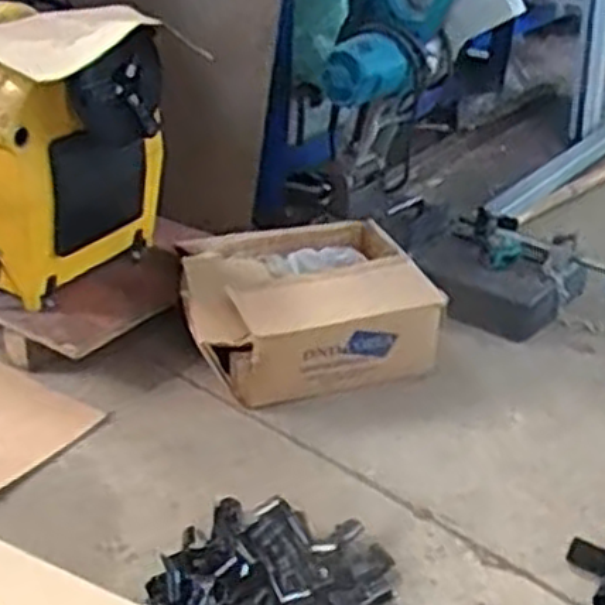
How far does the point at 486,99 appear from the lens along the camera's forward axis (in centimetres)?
258.9

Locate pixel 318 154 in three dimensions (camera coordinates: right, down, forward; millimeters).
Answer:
(32, -303, 2029)

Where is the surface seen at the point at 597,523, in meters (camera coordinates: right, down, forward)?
(0.365, 0.276, 1.227)

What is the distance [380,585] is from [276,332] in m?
0.403

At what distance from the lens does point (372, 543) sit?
117.1 centimetres

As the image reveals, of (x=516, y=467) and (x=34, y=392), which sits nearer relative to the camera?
(x=516, y=467)

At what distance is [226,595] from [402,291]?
1.902ft

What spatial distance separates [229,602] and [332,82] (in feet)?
3.337

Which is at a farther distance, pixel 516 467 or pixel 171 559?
pixel 516 467

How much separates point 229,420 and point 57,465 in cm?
25.1

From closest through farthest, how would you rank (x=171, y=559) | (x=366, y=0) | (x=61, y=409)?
(x=171, y=559) → (x=61, y=409) → (x=366, y=0)

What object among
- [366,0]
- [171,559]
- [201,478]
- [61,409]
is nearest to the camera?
[171,559]

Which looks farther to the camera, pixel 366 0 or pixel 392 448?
pixel 366 0

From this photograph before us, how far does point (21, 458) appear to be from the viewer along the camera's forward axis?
4.285 ft

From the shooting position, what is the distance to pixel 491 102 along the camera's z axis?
2.600 metres

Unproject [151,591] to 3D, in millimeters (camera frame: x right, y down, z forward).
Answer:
(-168, 324, 1066)

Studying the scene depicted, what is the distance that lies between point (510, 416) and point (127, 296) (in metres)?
0.622

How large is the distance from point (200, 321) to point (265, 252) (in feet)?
0.578

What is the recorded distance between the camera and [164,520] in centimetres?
125.0

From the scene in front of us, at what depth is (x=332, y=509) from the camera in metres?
1.215

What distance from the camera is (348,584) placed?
110.9 centimetres

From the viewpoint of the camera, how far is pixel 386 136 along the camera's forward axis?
1.834 m

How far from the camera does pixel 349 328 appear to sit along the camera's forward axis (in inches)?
55.63
